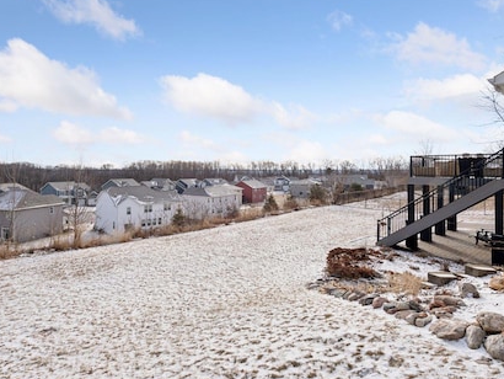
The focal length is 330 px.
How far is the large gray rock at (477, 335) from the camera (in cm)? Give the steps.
Endpoints: (475, 323), (475, 349)
Physical size ≈ 33.0 cm
Size in the image = 349 - 323 = 26 px
Depth = focal length * physical size / size in the image = 330 * 33.0 / 26 = 418.8 cm
